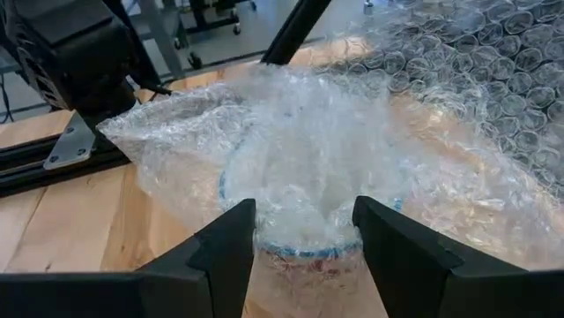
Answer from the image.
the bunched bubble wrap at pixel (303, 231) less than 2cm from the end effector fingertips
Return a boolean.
true
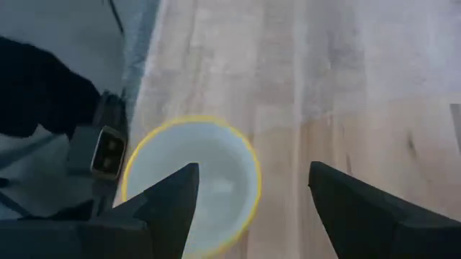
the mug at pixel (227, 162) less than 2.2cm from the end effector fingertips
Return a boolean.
false
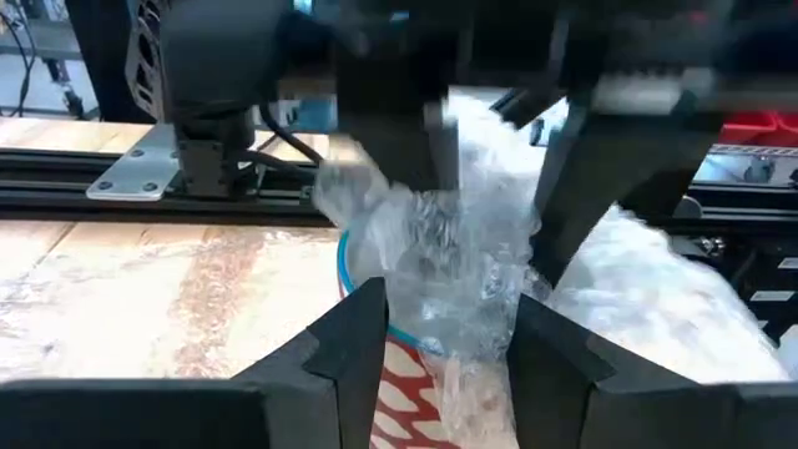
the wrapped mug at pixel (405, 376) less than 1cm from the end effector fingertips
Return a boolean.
false
